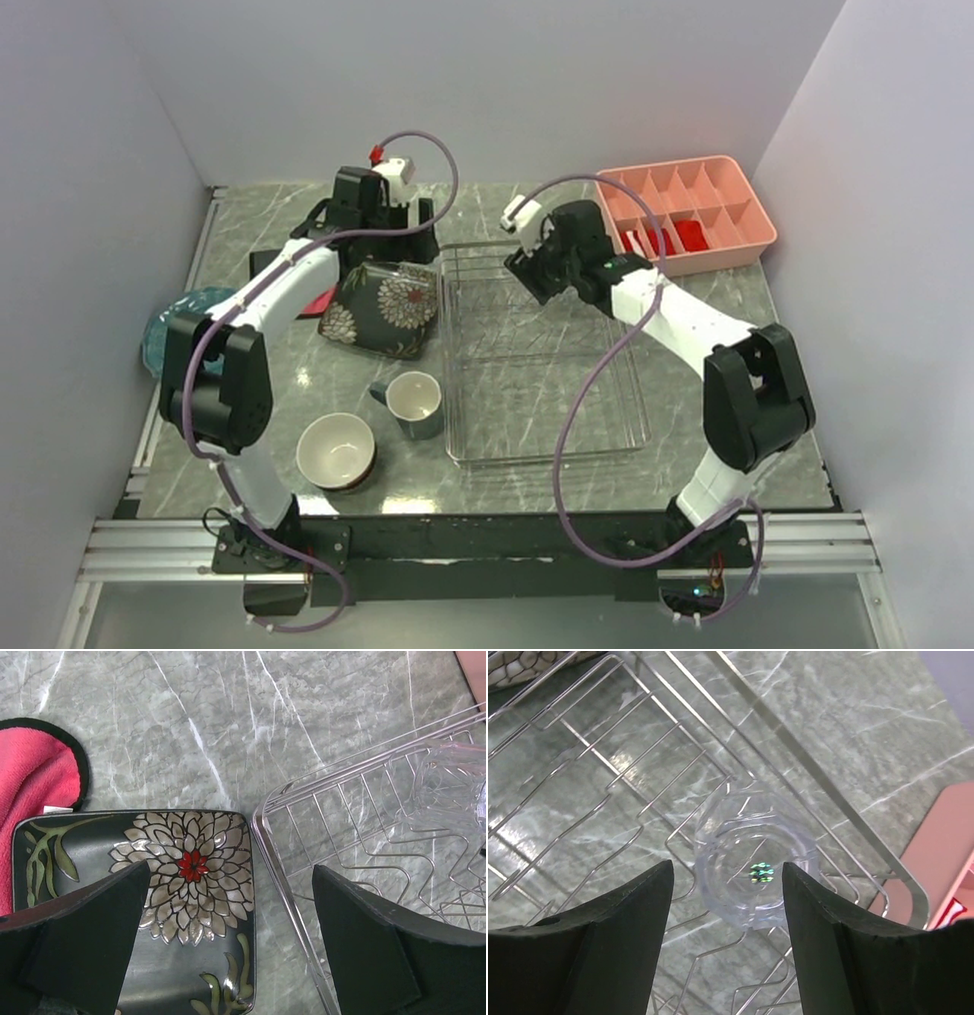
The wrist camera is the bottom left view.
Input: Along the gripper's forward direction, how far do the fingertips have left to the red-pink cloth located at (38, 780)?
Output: 105 millimetres
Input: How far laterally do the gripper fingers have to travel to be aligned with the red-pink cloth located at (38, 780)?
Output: 163 millimetres to the left
